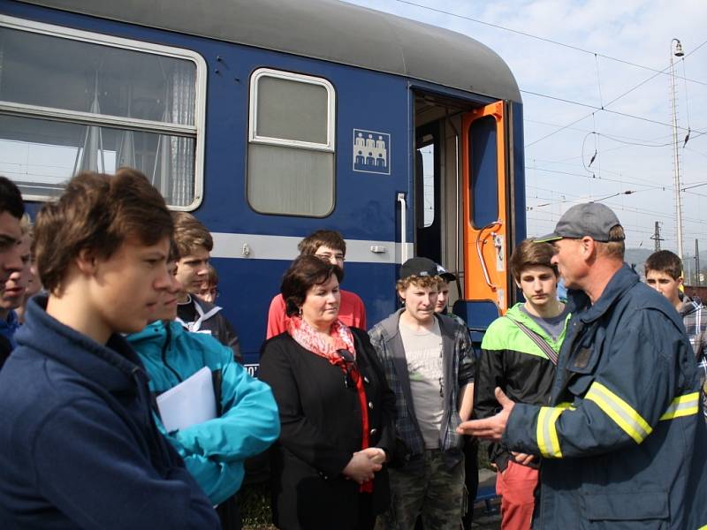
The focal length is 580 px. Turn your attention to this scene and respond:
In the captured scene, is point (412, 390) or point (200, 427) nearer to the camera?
point (200, 427)

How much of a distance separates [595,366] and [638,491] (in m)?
0.39

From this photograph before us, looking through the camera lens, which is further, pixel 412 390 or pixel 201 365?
pixel 412 390

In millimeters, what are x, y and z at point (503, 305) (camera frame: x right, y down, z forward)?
(1218, 327, 4742)

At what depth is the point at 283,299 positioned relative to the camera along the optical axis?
2838mm

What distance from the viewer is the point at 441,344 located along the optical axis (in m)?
3.16

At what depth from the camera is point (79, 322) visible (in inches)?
42.3

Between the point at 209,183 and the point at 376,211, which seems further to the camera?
the point at 376,211

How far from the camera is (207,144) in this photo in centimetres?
357

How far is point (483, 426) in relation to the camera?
2.07m

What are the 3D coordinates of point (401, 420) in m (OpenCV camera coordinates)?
(0.24, 0.79, 2.95)

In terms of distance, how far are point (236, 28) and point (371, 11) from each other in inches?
50.9

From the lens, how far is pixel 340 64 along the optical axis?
411cm

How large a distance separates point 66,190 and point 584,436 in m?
1.59

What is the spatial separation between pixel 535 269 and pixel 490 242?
201 centimetres

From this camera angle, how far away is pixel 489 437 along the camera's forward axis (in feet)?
6.94

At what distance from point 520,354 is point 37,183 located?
270 cm

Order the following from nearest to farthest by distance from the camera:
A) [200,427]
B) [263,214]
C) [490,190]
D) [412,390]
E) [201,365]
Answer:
1. [200,427]
2. [201,365]
3. [412,390]
4. [263,214]
5. [490,190]

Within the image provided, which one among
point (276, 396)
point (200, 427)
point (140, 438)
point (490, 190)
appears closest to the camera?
point (140, 438)

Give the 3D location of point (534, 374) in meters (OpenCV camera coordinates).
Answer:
(0.86, 0.52, 2.79)

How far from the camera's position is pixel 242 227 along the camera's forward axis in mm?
3678

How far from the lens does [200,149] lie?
3.56m

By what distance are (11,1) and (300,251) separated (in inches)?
79.5
